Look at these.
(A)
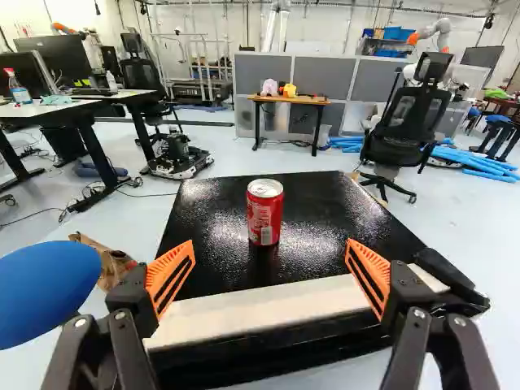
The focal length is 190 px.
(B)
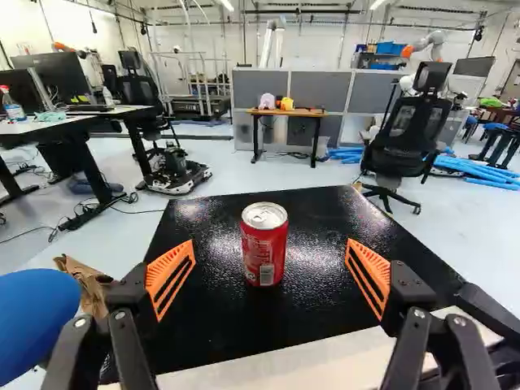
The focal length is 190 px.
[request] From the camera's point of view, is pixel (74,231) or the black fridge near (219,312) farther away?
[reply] pixel (74,231)
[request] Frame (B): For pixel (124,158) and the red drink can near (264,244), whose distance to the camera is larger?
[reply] pixel (124,158)
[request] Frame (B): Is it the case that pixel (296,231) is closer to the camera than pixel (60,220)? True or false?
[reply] true
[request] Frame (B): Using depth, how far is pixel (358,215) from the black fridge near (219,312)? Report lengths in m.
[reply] 0.32 metres
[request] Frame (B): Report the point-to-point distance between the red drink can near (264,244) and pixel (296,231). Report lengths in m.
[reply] 0.16 metres
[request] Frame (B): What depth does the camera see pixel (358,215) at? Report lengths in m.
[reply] 0.40 metres
